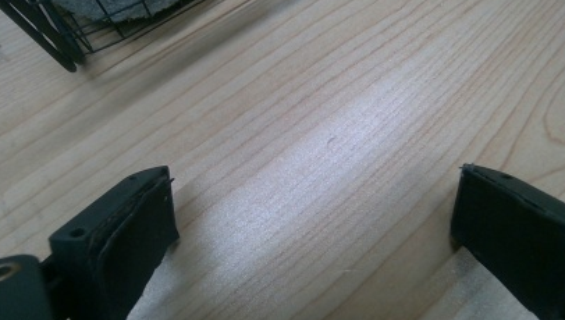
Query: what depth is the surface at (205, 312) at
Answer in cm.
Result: ~9.2cm.
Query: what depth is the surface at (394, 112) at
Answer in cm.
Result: ~11.3cm.
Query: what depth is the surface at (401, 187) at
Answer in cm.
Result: ~10.4cm.
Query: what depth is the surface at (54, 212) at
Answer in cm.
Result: ~10.3cm.
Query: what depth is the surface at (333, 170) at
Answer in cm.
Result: ~10.6cm.
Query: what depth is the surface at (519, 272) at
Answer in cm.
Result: ~6.8cm.
